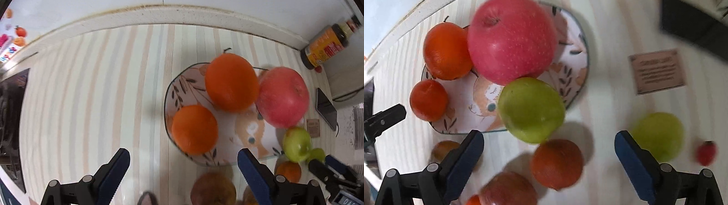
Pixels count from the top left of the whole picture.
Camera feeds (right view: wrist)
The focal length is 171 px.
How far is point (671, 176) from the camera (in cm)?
5.8
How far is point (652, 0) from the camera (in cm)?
19.2
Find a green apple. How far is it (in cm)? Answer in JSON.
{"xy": [532, 109], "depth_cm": 12.9}
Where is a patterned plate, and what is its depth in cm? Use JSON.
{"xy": [577, 52], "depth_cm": 18.4}
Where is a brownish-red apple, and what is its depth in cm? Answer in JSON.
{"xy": [508, 196], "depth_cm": 14.5}
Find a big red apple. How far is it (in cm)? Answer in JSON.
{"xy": [511, 38], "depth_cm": 13.7}
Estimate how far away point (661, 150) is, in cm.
12.7
